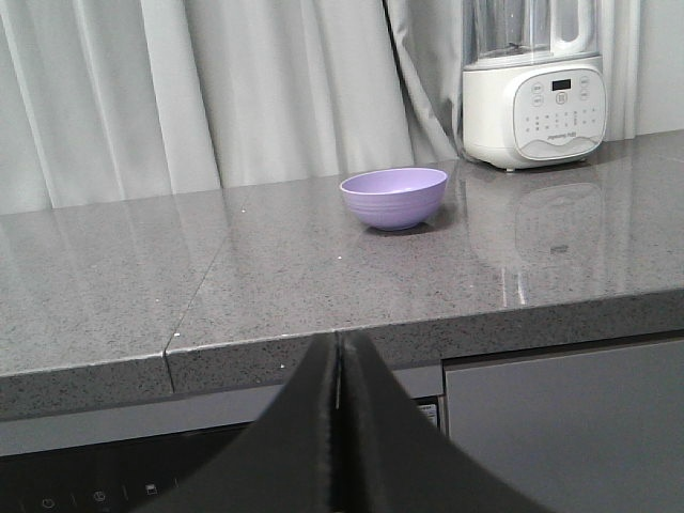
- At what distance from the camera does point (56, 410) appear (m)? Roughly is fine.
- 0.46 metres.
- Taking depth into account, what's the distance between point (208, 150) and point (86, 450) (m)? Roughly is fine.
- 0.65 metres.
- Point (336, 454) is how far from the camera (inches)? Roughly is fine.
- 3 inches.
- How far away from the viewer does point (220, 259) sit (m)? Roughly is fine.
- 0.64 metres.
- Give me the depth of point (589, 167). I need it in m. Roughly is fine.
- 0.86 metres.
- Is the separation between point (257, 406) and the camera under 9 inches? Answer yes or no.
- No.
